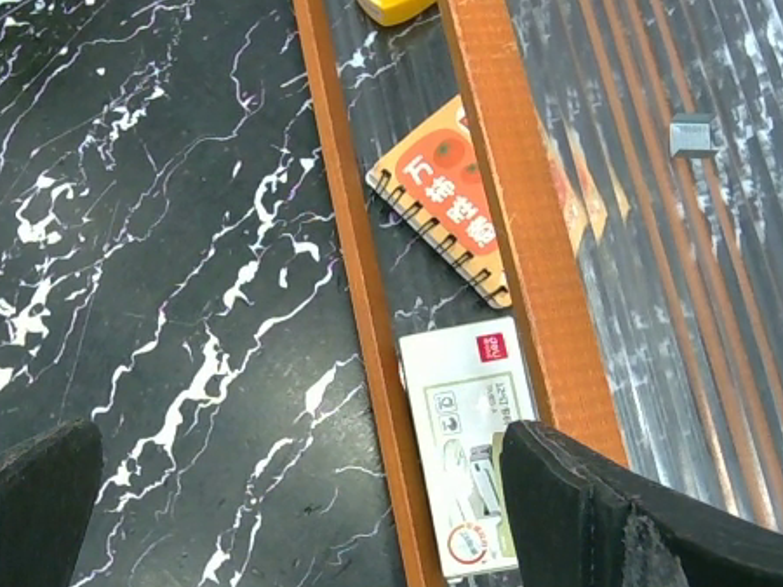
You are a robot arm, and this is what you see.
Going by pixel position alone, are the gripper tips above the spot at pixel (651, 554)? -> Yes.
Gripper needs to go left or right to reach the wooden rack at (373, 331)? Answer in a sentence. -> Aligning the TCP with the wooden rack at (373, 331) requires a shift to the right.
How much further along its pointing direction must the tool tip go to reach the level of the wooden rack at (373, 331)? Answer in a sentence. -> Only counting the approach direction, the wooden rack at (373, 331) is forward of the fingertip plane by 13.7 cm.
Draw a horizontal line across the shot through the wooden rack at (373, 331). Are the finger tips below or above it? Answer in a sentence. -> The finger tips appear below the wooden rack at (373, 331) in the shot.
